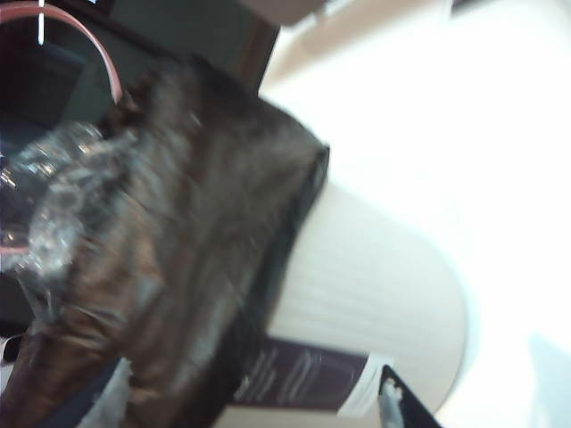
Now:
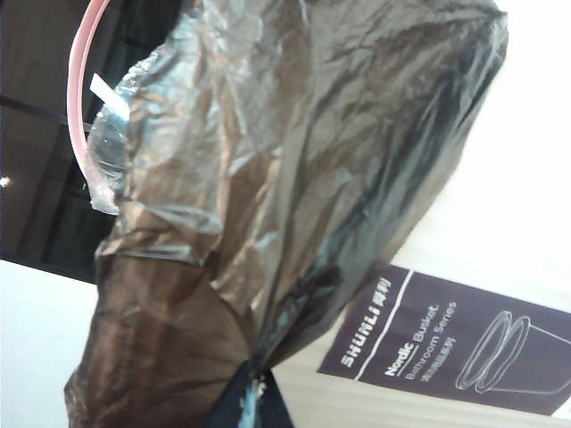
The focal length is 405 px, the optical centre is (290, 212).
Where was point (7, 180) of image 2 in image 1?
out of view
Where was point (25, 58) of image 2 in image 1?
out of view
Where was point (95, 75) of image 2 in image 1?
out of view
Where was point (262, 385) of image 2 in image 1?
on the gripper
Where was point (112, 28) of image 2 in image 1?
out of view
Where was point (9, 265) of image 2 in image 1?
out of view
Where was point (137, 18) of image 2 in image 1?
out of view
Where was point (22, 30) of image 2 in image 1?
out of view
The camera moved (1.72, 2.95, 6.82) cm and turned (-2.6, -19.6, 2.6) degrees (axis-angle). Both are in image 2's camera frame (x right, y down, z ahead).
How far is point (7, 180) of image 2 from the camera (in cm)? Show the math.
Same point in image 1: out of view, so can't triangulate
Estimated depth ≈ 289.0 cm
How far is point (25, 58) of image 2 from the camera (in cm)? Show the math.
Same point in image 1: out of view, so can't triangulate
Estimated depth ≈ 269.0 cm
